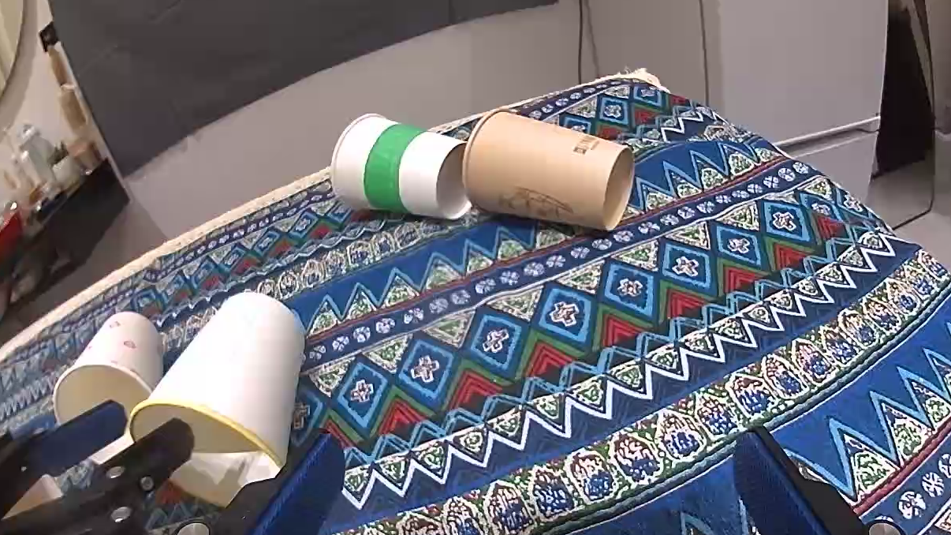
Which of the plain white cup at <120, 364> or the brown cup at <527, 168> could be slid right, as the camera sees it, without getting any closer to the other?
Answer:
The brown cup.
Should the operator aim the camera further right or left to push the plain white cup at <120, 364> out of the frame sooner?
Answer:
Right.
